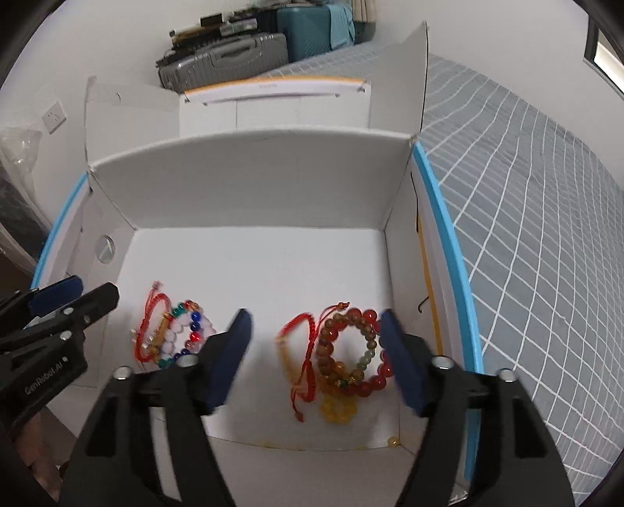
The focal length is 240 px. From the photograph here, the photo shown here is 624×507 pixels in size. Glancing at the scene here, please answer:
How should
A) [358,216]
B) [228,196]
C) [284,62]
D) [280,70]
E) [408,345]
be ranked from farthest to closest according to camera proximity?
[284,62]
[280,70]
[358,216]
[228,196]
[408,345]

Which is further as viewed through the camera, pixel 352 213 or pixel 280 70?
pixel 280 70

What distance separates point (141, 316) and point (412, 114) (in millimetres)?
325

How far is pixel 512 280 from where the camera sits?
0.224 meters

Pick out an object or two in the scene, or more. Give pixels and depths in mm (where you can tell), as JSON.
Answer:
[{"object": "red cord bracelet", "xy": [306, 351]}, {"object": "grey checked bed", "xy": [526, 217]}, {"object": "white cardboard box", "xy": [250, 175], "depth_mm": 196}]

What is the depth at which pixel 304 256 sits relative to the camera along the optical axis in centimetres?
23.9

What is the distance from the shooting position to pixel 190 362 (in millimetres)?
68

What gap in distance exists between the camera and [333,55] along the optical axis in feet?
2.216

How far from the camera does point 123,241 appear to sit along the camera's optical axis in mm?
233

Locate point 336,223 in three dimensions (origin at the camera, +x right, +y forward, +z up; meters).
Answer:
(0.019, 0.250, 0.032)

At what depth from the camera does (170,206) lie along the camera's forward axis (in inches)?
8.85

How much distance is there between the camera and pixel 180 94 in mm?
315

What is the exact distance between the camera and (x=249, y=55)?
0.575 meters

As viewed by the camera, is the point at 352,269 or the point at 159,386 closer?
the point at 159,386

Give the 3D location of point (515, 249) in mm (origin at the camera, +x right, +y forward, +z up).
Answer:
(274, 251, 7)

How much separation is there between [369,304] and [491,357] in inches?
5.64

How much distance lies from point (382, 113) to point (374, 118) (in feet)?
0.167

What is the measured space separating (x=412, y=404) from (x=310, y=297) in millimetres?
157
